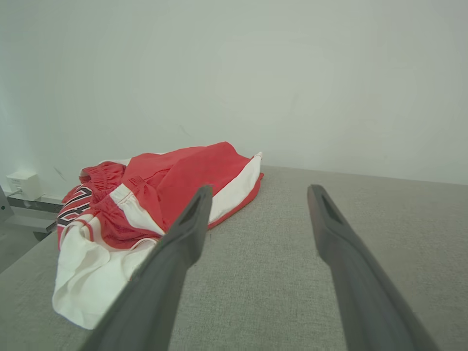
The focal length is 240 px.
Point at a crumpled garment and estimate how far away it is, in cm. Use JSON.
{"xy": [155, 204], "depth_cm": 25.4}
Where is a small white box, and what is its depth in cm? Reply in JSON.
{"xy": [23, 184], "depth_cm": 77.5}
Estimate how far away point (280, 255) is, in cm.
27.3
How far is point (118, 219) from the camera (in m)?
0.257
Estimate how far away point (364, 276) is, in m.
0.065
